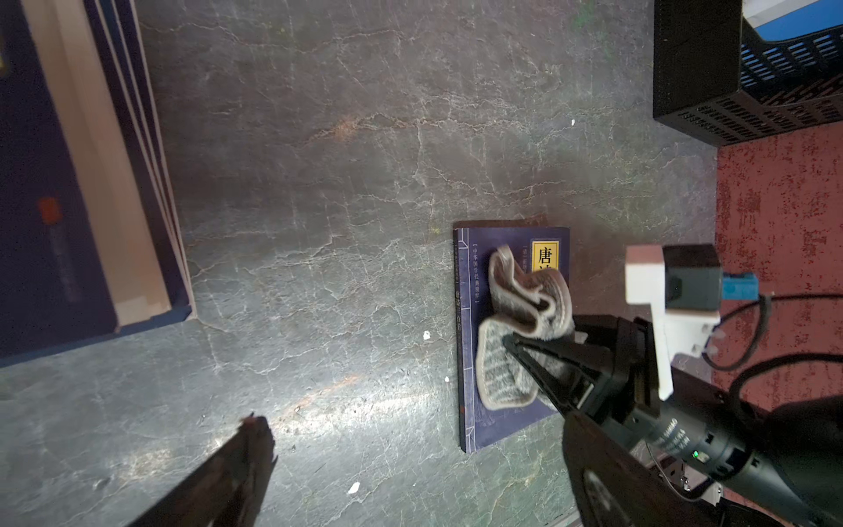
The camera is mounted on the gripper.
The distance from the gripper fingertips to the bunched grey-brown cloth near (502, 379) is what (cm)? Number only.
20.1
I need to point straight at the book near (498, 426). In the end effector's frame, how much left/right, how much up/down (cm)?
right 7.5, down 16.5
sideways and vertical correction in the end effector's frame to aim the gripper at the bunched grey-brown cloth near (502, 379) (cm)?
right 7.8, down 12.6
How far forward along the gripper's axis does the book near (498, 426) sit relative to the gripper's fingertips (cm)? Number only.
11.9
